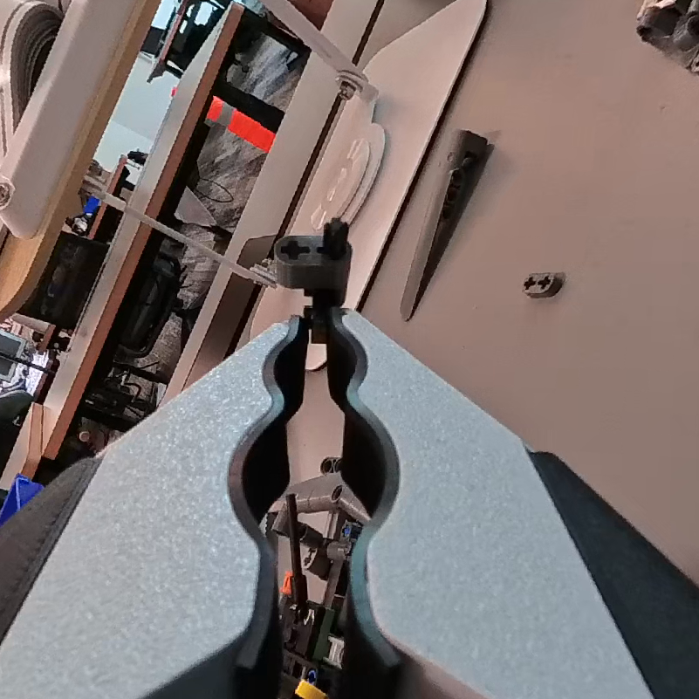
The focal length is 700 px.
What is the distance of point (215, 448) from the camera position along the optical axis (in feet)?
0.31

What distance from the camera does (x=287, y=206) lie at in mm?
579

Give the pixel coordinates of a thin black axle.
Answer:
(324,314)

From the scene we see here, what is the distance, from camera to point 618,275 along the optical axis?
0.22 metres

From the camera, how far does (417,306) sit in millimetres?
320

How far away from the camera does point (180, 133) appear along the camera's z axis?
5.686ft

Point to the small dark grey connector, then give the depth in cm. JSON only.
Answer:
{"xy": [311, 262], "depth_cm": 13.7}

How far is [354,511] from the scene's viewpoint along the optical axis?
230mm

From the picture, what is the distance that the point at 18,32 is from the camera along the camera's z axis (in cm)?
31.9

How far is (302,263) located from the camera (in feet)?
0.45
